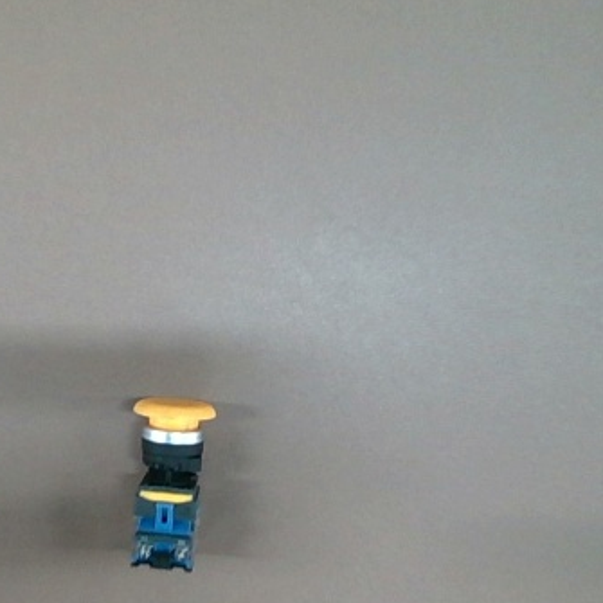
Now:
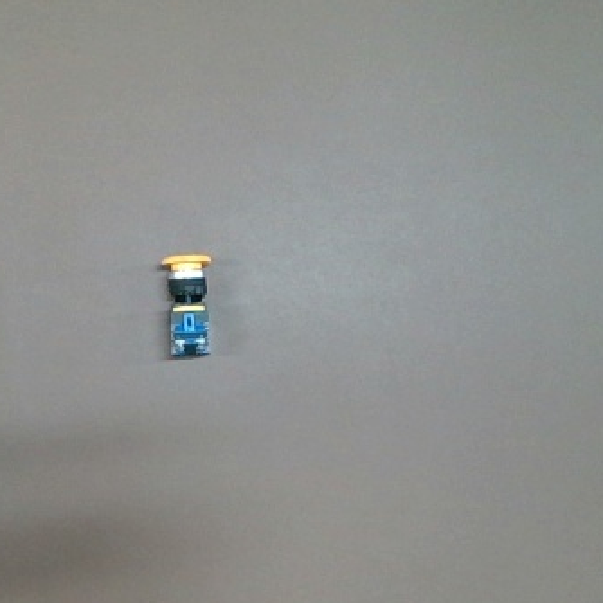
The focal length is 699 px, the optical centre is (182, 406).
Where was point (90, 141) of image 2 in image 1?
[47, 196]
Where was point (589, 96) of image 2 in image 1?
out of view
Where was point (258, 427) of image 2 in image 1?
out of view
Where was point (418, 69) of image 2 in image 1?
out of view
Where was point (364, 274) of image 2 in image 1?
[462, 463]
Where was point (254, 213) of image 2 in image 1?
[297, 343]
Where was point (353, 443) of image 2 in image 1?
out of view
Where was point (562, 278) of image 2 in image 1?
out of view
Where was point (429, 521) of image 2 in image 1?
out of view
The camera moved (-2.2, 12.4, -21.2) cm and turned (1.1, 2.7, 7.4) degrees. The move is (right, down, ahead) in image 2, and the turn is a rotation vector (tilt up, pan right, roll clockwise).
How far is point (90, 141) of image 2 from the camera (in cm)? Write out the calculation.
In image 1: (47, 196)
Lens distortion: small
With the camera's turn undone = (47, 196) rotated by (-1.1, -2.7, -7.4) degrees = (-12, 230)
Shift in x = -12 − 90 = -102 px
Pixels from centre = -12 − 182 = -194 px
Depth = (focal length × move right − pixels from centre × move ahead) ÷ shift = (699 × (-2.2) − (-194) × (-21.2)) ÷ (-102) = (-1537.8 − 4112.8) ÷ (-102) = -5650.6 ÷ (-102) = 55.4 cm
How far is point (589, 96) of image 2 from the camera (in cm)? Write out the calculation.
In image 1: out of view, so can't triangulate
Depth ≈ 54.6 cm
